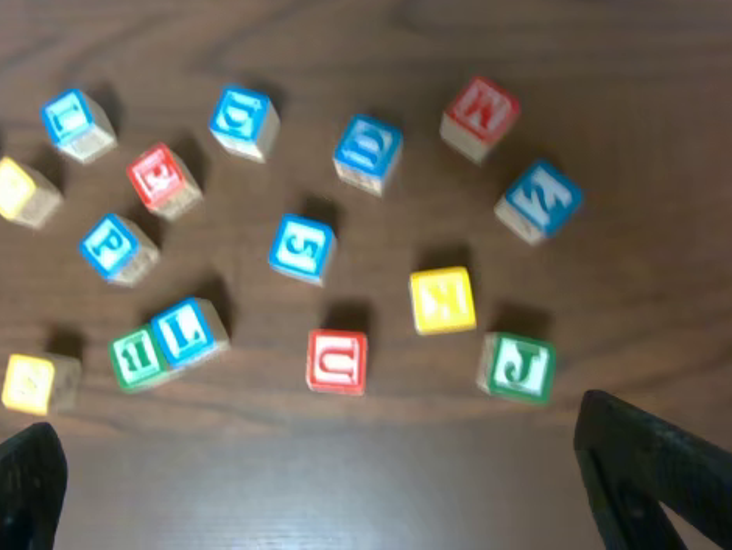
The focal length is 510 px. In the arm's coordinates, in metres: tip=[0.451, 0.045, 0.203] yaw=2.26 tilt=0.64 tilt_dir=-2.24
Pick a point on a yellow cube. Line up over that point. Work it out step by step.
Yellow cube: at (439, 285)
Where the gripper would land: (360, 393)
Offset right in the picture ≈ 0.045 m
Offset up in the picture ≈ 0.058 m
Picture right, in the arm's axes = (cos(yaw), sin(yaw)) = (cos(2.26), sin(2.26)) = (-0.636, 0.772)
Picture up, in the arm's axes = (-sin(yaw), cos(yaw)) = (-0.772, -0.636)
Move = offset right × picture right + offset up × picture up = 0.045 × (-0.636, 0.772) + 0.058 × (-0.772, -0.636) = (-0.073, -0.002) m
Goal = tip + move = (0.451, 0.045) + (-0.073, -0.002) = (0.378, 0.043) m
Distance to move = √((-0.073)² + (-0.002)²) = 0.073 m
Lined up to begin with (within 0.02 m)? 0.073 ≥ 0.02, so no
